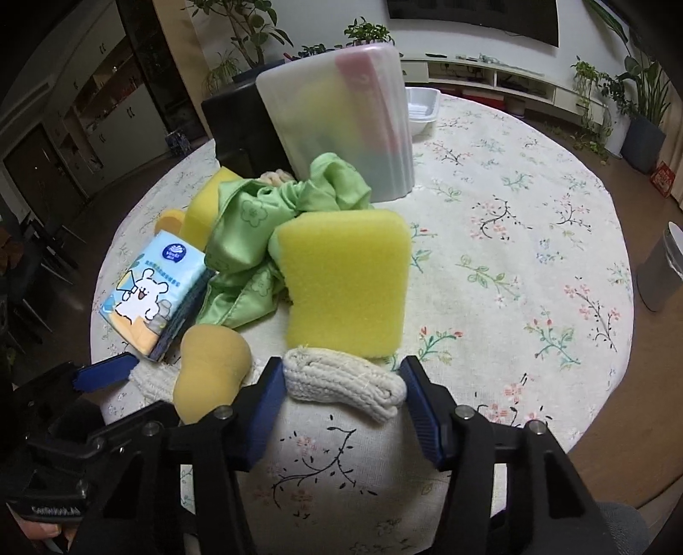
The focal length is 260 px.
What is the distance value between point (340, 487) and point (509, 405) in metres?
0.089

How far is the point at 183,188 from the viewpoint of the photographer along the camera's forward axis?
1.001ft

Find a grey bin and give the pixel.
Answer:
(662, 265)

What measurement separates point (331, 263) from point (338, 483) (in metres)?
0.097

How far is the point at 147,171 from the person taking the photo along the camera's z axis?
2.069 meters

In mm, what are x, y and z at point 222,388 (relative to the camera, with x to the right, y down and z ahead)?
(-55, 43, 107)

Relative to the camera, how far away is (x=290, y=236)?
0.316 ft

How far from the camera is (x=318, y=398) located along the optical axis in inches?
4.47

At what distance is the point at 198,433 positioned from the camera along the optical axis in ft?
0.210

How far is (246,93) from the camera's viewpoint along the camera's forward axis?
0.156 m

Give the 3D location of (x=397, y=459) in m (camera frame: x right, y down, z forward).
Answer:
(0.025, 0.073, 0.100)

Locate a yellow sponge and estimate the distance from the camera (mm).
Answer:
(348, 282), 100 mm

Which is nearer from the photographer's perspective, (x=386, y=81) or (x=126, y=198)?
(x=386, y=81)

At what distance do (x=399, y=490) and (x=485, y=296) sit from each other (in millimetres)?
114

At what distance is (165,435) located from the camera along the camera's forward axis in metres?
0.062

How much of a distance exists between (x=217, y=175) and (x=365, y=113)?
4.90 inches

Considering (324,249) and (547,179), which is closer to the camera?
(324,249)

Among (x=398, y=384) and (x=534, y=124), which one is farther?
(x=534, y=124)

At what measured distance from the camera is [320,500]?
0.092 meters
